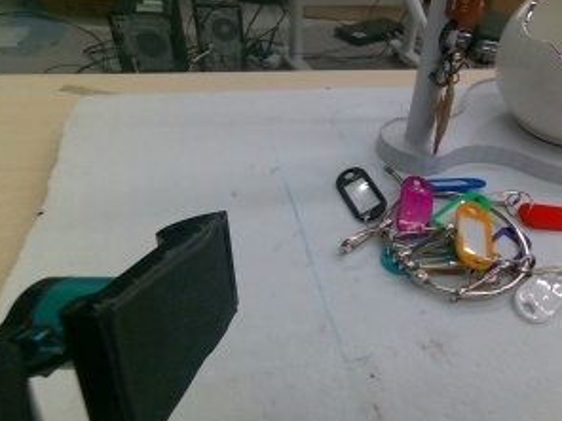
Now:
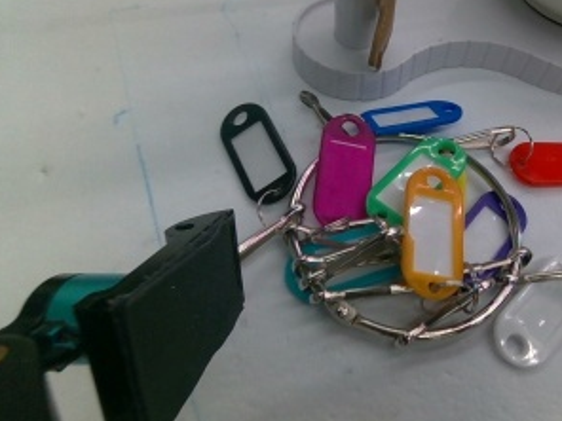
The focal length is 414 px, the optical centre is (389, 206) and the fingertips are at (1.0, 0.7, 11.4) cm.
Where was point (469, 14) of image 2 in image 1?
[488, 132]
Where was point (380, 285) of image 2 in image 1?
[442, 265]
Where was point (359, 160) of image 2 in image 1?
[424, 200]
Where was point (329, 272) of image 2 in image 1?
[411, 253]
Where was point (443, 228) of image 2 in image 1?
[480, 234]
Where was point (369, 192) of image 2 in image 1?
[431, 217]
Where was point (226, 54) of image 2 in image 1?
[335, 144]
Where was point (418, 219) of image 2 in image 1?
[464, 227]
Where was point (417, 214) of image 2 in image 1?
[463, 225]
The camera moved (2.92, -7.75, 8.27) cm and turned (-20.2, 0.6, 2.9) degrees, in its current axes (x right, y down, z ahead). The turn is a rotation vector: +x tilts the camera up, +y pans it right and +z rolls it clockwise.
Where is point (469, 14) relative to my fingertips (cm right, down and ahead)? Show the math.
Match in image 1: (488, 132)
Lens distortion: small
Corrected for the turn = (488, 132) rotated by (20.2, -0.6, -2.9) degrees = (489, -42)
Shift in y = -42 - 14 = -56 px
Pixels from centre = -42 - 206 = -248 px
Depth = (focal length × move down - pixels from centre × move ahead) / shift = (414 × (-7.75) - (-248) × 8.27) / (-56) = (-3208.5 - (-2050.96)) / (-56) = -1157.54 / (-56) = 20.7 cm
Right of the camera = (x - centre x) × depth / focal length = (469 - 389) × 20.7 / 414 = 4.0 cm
Down from the camera = (y - centre y) × depth / focal length = (14 - 206) × 20.7 / 414 = -9.6 cm
Offset = (right, down, depth) - fingertips = (4.0, -9.6, 20.7) - (1.0, 0.7, 11.4) = (3.0, -10.3, 9.3) cm
Between the fingers? no
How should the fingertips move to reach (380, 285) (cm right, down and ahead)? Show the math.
Match in image 1: (442, 265)
Lens distortion: small
Corrected for the turn = (442, 265) rotated by (20.2, -0.6, -2.9) degrees = (437, 115)
Shift in y = 115 - 285 = -170 px
Pixels from centre = 115 - 206 = -91 px
Depth = (focal length × move down - pixels from centre × move ahead) / shift = (414 × (-7.75) - (-91) × 8.27) / (-170) = (-3208.5 - (-752.57)) / (-170) = -2455.93 / (-170) = 14.4 cm
Right of the camera = (x - centre x) × depth / focal length = (380 - 389) × 14.4 / 414 = -0.3 cm
Down from the camera = (y - centre y) × depth / focal length = (285 - 206) × 14.4 / 414 = 2.7 cm
Offset = (right, down, depth) - fingertips = (-0.3, 2.7, 14.4) - (1.0, 0.7, 11.4) = (-1.3, 2.0, 3.0) cm
Between the fingers? no
